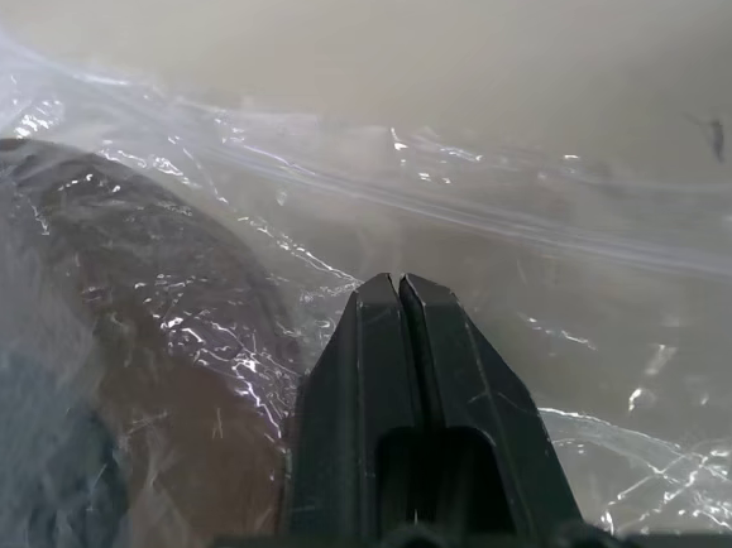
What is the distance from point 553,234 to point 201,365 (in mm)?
70

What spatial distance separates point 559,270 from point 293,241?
5.4 centimetres

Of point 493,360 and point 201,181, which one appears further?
point 201,181

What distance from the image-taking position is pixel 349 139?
11.1 cm

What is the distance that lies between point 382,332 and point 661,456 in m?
0.057

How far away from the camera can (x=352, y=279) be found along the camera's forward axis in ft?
0.335

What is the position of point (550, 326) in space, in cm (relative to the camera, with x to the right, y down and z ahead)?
(3.5, 1.0, 9.5)

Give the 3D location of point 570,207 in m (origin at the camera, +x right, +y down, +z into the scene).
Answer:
(0.039, -0.013, 0.096)

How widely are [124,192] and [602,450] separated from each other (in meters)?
0.110

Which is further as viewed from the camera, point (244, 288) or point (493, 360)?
point (244, 288)

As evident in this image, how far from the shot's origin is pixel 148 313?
0.306ft

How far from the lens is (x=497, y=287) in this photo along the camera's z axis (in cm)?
9.8

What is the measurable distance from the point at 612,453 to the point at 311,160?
8.3cm

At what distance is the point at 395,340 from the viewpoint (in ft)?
0.235

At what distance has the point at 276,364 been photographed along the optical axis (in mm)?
88

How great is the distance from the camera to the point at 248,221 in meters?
0.108

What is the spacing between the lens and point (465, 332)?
0.074 meters

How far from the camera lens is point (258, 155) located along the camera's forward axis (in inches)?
4.46

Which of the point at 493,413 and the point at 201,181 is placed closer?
the point at 493,413

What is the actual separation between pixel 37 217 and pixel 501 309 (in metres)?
0.098

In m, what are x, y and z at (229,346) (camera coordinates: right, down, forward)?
(-0.025, 0.013, 0.090)
